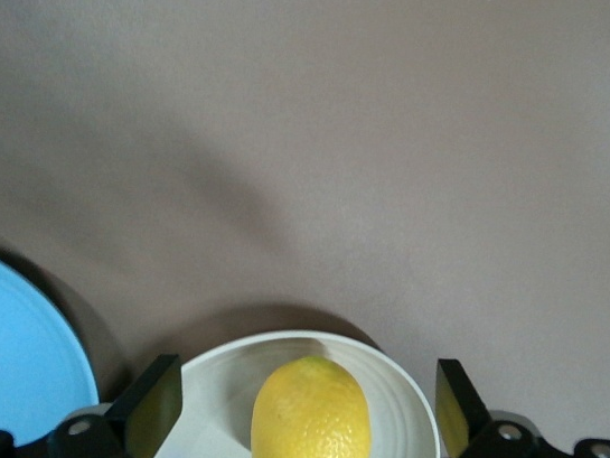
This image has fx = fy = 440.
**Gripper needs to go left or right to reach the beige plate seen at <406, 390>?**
right

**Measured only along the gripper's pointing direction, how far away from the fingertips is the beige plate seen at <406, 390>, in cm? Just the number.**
8.8

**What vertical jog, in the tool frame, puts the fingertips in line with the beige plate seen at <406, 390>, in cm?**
down 4.9

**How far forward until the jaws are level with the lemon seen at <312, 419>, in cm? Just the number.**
3.5

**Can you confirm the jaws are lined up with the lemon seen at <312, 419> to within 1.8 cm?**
nope

